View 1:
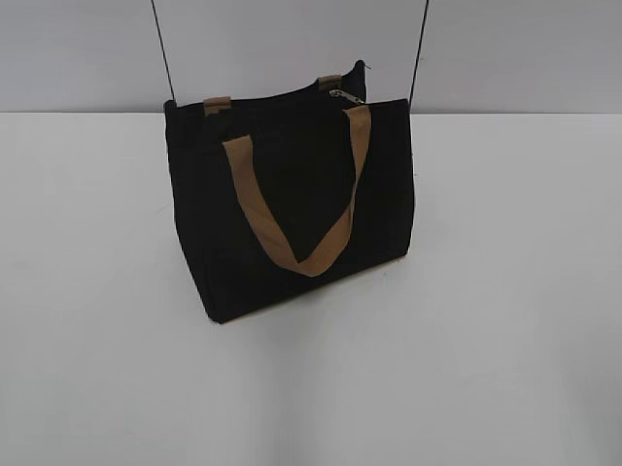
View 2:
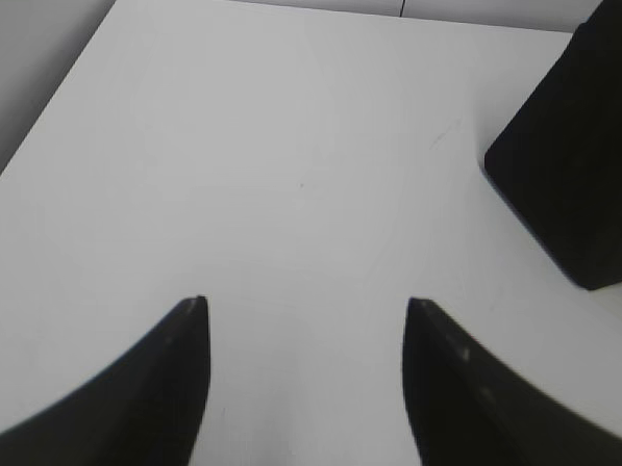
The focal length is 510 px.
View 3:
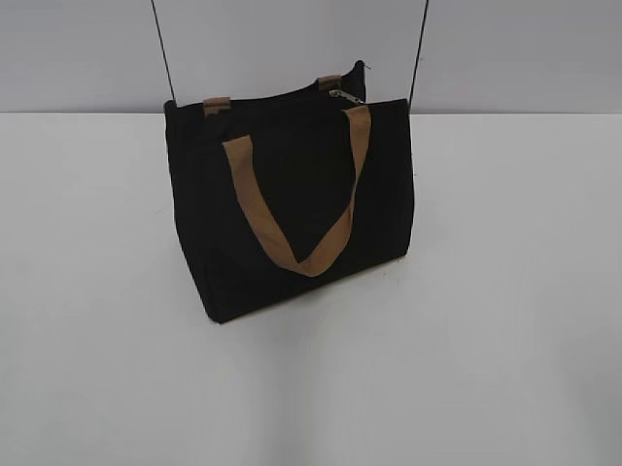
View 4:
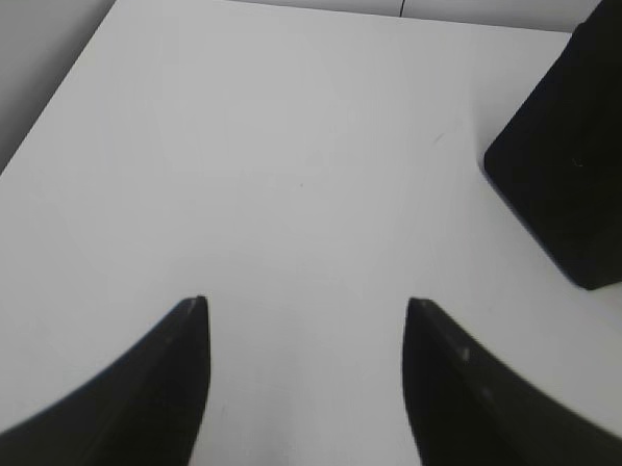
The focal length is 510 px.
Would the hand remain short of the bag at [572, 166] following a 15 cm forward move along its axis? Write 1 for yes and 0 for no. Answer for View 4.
1
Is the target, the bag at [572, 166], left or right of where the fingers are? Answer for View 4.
right
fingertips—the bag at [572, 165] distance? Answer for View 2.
35.0 cm
